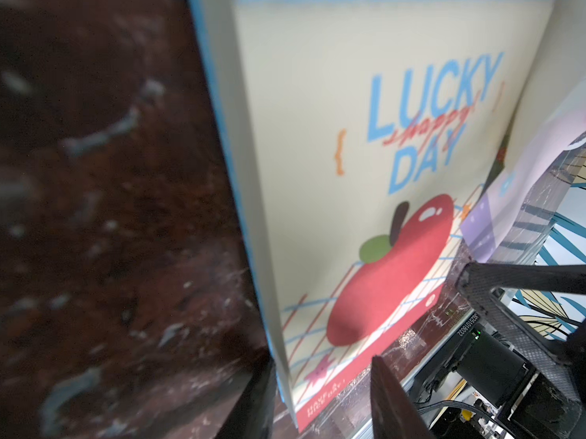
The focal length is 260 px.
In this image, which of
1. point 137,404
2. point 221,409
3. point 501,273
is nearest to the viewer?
point 137,404

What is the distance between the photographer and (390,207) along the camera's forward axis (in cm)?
6.5

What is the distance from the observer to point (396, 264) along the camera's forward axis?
0.084 m

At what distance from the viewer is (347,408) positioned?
0.183 m

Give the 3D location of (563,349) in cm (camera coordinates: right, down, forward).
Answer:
(13.8, 6.2, 12.0)

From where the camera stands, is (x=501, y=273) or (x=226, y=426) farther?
(x=501, y=273)

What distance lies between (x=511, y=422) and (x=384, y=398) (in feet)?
1.041

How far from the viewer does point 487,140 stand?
75 mm

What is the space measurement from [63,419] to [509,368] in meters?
0.392

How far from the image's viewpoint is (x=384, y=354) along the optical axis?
171 millimetres

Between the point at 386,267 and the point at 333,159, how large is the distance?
4.7cm

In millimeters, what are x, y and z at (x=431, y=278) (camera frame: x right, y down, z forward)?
(65, 26, 117)

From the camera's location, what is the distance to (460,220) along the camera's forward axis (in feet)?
0.326

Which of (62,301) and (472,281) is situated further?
(472,281)

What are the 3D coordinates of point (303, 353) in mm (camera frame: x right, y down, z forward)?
(3, 37, 77)

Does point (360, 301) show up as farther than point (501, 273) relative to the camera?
No

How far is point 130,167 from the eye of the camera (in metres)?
0.047

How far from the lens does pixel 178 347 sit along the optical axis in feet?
0.231

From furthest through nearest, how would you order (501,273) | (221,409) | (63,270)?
(501,273) → (221,409) → (63,270)

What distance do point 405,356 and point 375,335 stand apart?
14.1 cm

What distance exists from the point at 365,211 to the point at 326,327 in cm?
3.7

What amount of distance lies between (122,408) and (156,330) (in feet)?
0.074

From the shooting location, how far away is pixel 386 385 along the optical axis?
7.5 centimetres
